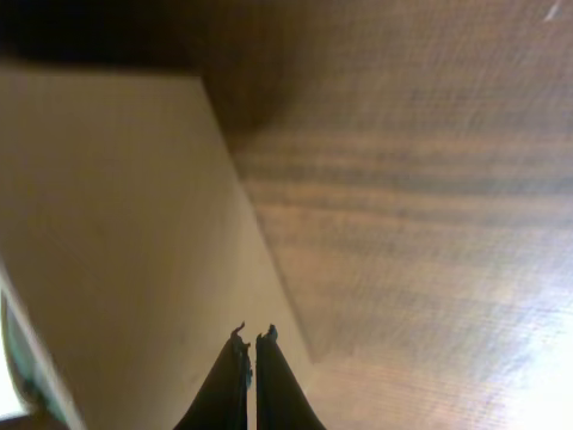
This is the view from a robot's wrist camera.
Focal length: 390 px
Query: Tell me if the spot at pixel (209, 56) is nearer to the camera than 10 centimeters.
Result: Nope.
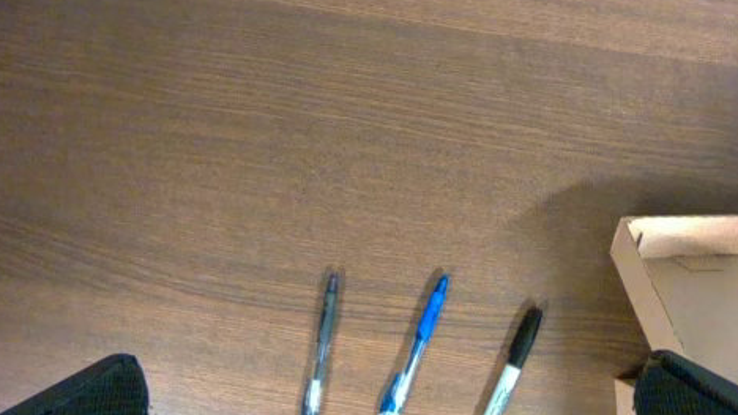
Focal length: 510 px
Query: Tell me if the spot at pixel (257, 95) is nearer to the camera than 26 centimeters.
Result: Nope.
